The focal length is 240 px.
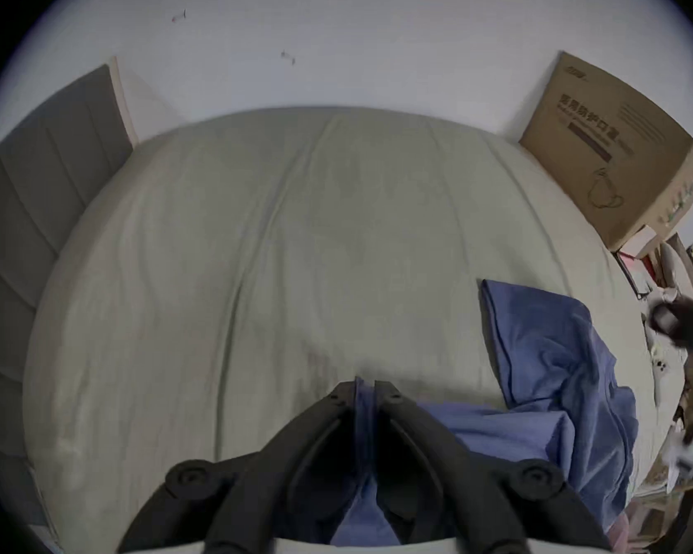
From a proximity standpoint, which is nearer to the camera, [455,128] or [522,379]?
[522,379]

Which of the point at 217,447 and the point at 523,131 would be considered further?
the point at 523,131

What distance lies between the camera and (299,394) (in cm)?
19.3

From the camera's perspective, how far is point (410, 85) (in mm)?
574

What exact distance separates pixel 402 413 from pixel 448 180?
44.2 centimetres

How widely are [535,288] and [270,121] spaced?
2.265 feet

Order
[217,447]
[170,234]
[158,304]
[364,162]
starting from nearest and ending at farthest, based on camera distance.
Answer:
[217,447] < [158,304] < [170,234] < [364,162]

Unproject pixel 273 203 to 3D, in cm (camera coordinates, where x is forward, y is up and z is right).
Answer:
(32.7, 10.8, -10.8)

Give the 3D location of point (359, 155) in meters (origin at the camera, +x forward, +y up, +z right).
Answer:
(0.424, 0.239, 0.022)

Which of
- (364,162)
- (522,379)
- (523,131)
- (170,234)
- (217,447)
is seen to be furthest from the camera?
(523,131)

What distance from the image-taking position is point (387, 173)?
393 mm

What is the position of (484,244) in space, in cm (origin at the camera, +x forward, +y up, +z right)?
(31.4, 5.2, 20.7)

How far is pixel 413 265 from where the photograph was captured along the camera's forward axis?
11.03 inches

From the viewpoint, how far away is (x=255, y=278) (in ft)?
0.841

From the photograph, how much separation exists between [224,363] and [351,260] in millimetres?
179

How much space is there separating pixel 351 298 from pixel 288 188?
0.215 m

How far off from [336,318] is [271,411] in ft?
0.362

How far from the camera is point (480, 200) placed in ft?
1.248

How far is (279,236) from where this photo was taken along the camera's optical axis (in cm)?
29.3

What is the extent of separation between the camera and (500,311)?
0.791 ft

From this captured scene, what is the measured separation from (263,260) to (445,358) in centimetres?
23.1

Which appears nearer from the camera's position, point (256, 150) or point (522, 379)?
point (522, 379)

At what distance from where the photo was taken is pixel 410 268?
0.277 metres
